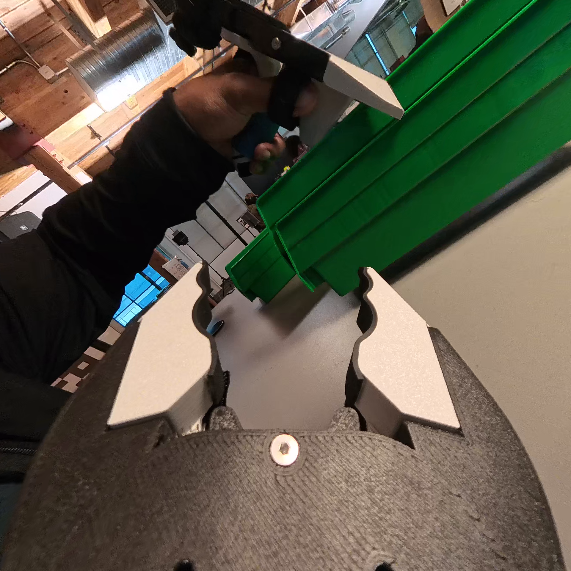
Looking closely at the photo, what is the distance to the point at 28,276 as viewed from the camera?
0.869 feet

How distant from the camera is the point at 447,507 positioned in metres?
0.043

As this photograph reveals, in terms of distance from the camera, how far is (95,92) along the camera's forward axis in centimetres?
203.9

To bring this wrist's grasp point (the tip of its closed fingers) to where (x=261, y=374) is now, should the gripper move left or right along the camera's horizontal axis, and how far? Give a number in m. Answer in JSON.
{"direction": "left", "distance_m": 0.028}

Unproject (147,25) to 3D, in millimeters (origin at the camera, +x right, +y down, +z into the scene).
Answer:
(-1183, -2235, 2061)

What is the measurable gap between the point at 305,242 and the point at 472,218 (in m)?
0.172

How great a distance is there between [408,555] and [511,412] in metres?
0.117

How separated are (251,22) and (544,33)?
195 millimetres

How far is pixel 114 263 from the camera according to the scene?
302 mm

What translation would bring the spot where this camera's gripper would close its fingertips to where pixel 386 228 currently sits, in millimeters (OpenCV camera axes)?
(92, -37, 62)

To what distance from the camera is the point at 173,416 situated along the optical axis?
6.1cm

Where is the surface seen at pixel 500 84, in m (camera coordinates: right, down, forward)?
(0.152, -0.143, 0.170)

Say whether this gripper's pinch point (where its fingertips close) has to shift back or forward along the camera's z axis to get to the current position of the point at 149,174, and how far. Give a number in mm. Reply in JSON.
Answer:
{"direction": "forward", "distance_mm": 82}

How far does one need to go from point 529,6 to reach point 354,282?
0.704 feet

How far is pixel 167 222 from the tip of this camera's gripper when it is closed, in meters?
0.204

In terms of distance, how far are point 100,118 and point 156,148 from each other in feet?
15.138

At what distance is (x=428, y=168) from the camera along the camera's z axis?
0.191m

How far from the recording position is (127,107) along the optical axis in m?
3.392

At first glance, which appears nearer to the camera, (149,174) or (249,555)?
(249,555)

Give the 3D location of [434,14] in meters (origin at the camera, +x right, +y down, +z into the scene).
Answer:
(0.261, -0.475, 0.420)

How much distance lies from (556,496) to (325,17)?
24.365ft

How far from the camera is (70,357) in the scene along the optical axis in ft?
1.070

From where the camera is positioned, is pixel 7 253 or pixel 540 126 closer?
pixel 540 126

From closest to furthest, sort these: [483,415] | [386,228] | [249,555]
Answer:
[249,555], [483,415], [386,228]

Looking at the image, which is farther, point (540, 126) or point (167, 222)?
point (167, 222)

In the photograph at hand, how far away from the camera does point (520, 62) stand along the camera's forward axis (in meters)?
0.165

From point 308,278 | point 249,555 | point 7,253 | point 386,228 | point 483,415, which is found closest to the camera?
point 249,555
